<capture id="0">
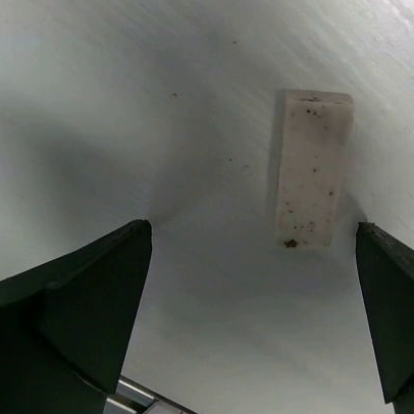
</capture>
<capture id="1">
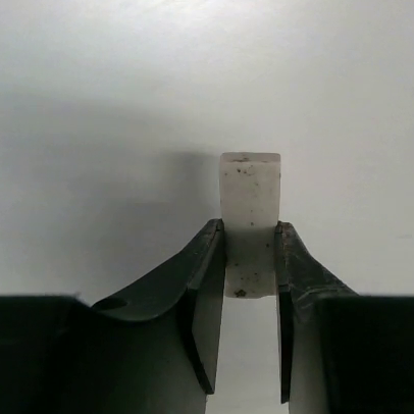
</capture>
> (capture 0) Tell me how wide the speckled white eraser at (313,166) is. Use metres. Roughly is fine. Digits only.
0.02
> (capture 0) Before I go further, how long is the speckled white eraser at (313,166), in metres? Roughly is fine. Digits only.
0.05
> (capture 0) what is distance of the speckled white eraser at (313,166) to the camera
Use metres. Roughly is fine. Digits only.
0.12
